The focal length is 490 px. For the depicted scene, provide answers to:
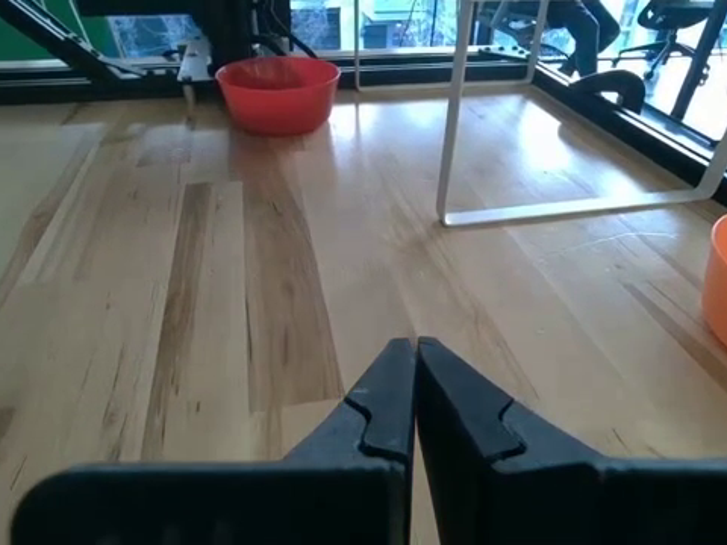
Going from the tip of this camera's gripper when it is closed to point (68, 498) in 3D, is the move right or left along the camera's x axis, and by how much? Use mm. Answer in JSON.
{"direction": "left", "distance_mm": 34}

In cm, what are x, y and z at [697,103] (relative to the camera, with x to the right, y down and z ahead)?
(192.5, -97.3, 283.9)

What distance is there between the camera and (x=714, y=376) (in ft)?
0.790

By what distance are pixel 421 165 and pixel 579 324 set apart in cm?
21.1

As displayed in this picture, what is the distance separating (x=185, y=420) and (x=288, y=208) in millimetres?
189

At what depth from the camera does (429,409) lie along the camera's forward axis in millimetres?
88

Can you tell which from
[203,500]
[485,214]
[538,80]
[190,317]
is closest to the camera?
[203,500]

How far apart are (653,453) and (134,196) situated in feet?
1.213

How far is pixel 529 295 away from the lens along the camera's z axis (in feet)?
0.953

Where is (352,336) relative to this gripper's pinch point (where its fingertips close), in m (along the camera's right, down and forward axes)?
(-0.018, 0.015, 0.154)

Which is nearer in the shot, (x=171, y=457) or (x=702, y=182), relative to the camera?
(x=171, y=457)

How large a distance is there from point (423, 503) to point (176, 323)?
16.0 centimetres

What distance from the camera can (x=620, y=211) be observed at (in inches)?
14.64

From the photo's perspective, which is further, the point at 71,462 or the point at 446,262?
the point at 446,262

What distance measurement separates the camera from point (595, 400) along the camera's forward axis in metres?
0.229

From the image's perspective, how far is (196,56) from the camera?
591 millimetres

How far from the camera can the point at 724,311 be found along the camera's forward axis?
0.813 ft

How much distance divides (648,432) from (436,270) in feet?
0.467

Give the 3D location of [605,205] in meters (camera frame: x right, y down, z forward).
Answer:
(0.183, -0.051, 0.375)

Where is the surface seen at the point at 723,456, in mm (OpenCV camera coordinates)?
(151, 77, 206)

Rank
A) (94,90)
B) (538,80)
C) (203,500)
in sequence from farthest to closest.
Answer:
(538,80), (94,90), (203,500)

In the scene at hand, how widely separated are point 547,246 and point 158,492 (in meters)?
0.329

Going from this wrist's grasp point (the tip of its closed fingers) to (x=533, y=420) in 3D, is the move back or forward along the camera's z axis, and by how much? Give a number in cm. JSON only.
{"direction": "back", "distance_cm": 3.9}

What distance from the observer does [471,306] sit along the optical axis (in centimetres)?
28.3

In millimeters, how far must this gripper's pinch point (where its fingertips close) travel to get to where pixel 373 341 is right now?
152

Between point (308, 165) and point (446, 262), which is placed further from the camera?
point (308, 165)

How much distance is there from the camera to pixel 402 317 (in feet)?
0.903
